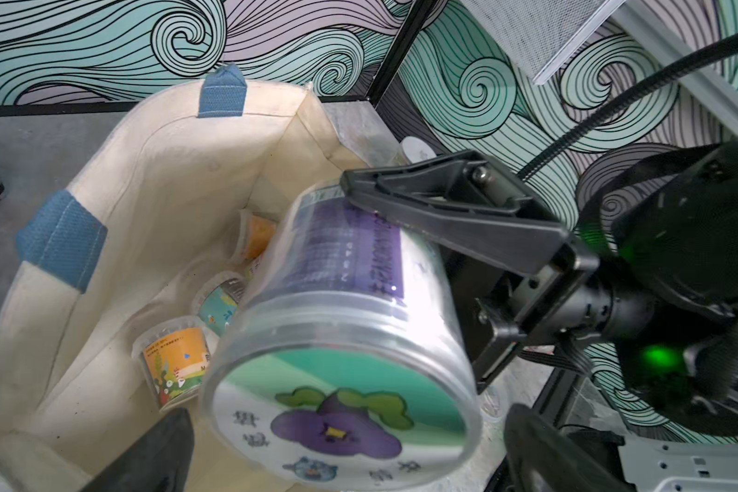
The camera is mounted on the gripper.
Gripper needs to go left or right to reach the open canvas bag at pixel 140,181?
Left
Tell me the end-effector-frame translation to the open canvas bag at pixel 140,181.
Left: 0.149 m / up: 0.021 m / forward: 0.156 m
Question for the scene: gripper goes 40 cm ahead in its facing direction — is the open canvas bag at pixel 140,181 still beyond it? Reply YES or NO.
NO
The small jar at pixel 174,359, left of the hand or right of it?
Left
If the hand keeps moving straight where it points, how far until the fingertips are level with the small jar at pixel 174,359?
0.168 m
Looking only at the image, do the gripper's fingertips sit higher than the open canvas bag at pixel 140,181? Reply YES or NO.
NO
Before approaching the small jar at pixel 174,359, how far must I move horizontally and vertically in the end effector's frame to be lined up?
Left: 0.176 m / down: 0.157 m
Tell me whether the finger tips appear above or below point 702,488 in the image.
Above
